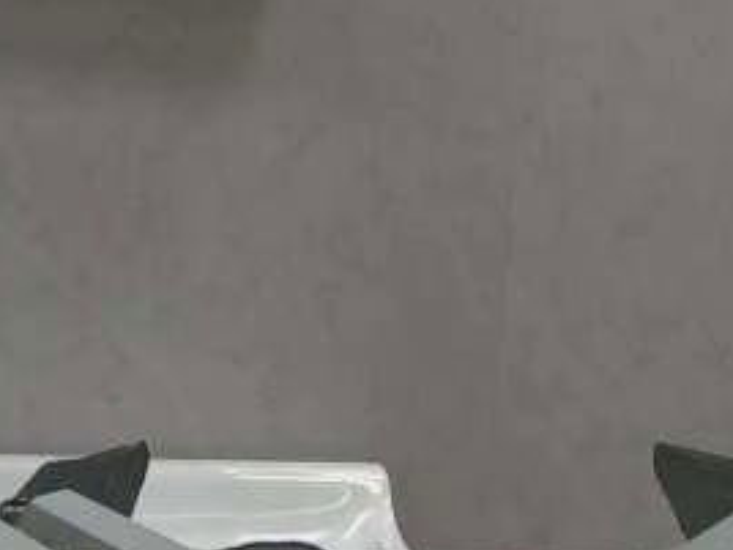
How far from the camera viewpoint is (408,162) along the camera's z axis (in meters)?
0.72

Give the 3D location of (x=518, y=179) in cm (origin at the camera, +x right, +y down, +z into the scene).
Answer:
(10.5, -6.6, 73.8)

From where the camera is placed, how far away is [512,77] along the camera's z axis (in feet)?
2.39

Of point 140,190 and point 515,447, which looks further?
point 515,447

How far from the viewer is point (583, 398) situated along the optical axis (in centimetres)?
76.5

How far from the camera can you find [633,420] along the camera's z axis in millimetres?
774

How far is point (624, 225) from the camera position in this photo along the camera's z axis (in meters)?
0.76

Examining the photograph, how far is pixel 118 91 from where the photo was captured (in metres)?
0.67

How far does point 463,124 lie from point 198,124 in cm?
18.0

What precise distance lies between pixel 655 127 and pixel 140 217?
0.36 meters

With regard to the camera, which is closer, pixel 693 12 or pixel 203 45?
pixel 203 45

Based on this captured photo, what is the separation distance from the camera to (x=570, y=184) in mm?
747

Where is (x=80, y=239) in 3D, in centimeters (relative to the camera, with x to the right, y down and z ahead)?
(-18.2, -2.3, 67.5)

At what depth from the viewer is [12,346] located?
67.1 cm

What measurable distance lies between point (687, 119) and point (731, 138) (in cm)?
3.8

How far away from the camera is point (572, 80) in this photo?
29.10 inches

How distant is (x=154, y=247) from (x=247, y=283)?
2.55 inches

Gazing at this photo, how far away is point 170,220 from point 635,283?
0.33 m

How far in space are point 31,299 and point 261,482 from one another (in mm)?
186

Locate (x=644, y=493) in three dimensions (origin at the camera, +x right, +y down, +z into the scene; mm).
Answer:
(202, 159, 785)
